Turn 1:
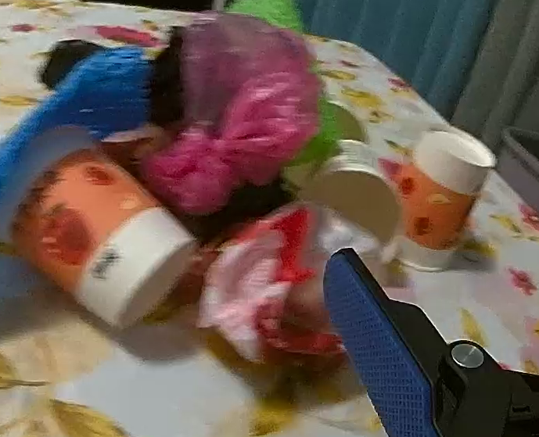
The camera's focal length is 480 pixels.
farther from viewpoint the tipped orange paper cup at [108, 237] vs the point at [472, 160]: The point at [472, 160].
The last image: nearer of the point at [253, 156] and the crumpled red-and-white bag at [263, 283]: The crumpled red-and-white bag at [263, 283].
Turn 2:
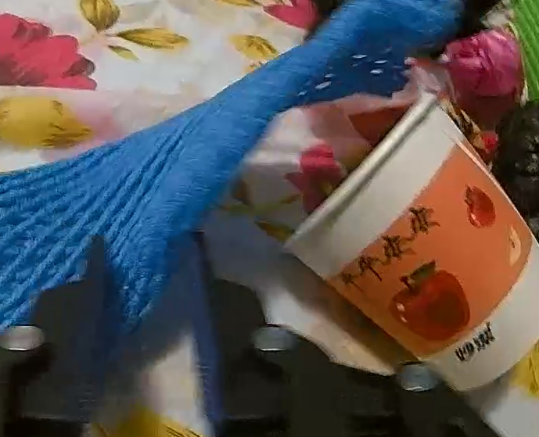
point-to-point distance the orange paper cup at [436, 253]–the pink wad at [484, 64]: 177 mm.
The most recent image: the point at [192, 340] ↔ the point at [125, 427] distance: 34 mm.
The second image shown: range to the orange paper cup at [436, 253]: 128 mm.
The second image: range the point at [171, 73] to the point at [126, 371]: 137 mm.
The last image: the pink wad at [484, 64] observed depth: 252 mm.
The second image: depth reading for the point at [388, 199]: 127 mm.
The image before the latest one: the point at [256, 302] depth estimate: 169 mm.
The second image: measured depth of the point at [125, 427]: 118 mm.
